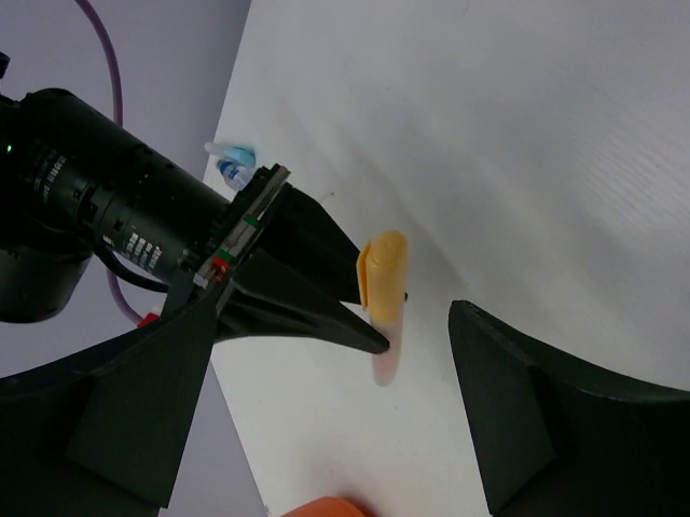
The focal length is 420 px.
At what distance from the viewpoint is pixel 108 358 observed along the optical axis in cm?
9.2

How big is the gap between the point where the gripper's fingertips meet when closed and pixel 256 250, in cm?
5.6

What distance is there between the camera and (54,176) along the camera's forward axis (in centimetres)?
19.0

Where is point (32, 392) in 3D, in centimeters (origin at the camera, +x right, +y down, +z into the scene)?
(-5.3, 2.2, 7.0)

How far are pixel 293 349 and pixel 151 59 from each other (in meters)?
0.402

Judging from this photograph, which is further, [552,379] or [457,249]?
[457,249]

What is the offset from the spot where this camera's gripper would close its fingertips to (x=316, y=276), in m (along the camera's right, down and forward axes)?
(-0.010, -0.010, 0.070)

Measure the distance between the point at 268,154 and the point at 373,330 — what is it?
349 mm

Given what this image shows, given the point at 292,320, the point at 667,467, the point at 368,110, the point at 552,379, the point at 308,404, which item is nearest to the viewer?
the point at 667,467

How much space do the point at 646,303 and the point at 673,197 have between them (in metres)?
0.052

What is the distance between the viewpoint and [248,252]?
186 millimetres

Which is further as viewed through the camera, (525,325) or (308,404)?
(308,404)

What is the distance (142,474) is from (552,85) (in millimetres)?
257

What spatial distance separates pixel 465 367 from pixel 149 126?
23.59 inches

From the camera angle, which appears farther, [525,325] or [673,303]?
[525,325]

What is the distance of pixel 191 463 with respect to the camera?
58.9 cm

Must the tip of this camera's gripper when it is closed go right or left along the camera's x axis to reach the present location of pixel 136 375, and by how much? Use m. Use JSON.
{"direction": "left", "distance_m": 0.043}

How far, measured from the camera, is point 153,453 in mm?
104

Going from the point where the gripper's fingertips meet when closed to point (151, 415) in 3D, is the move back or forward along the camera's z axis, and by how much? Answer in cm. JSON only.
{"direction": "back", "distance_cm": 4.6}

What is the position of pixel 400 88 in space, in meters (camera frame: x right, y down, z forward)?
(0.040, -0.133, 0.319)

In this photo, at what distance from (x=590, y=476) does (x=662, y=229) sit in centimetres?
18.1

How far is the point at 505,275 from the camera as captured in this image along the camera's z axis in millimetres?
265

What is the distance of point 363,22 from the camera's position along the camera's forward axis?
0.344m

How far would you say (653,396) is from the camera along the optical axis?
2.48 inches

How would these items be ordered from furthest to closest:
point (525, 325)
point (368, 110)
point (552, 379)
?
point (368, 110)
point (525, 325)
point (552, 379)

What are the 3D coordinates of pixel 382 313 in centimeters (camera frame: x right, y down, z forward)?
(1.5, 2.2, 18.2)

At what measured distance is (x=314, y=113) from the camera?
0.409 meters
